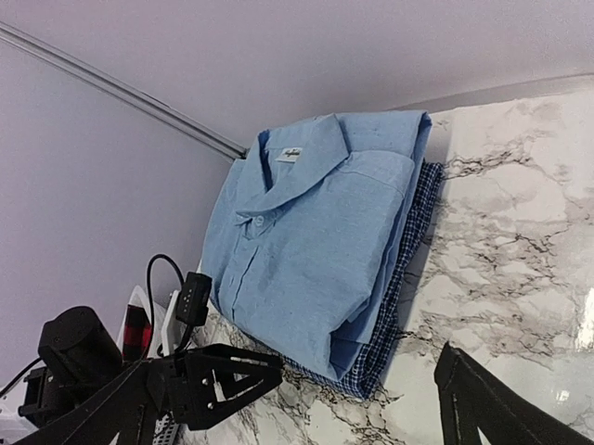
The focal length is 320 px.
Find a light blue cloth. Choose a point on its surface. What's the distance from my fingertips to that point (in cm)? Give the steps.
Where the fingertips would meet: at (292, 381), depth ≈ 9.4 cm
Light blue cloth: at (303, 234), depth ≈ 27.8 cm
Forward = object depth - fingertip depth = 27.8 - 9.4 = 18.4 cm
Right of the fingertips ≈ 1.2 cm
Down from the fingertips ≈ -4.0 cm
Distance = sqrt(forward^2 + right^2 + down^2) = sqrt(18.4^2 + 1.2^2 + (-4.0)^2) = 18.9 cm
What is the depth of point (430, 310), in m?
0.235
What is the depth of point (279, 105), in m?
0.478
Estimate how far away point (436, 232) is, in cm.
25.9
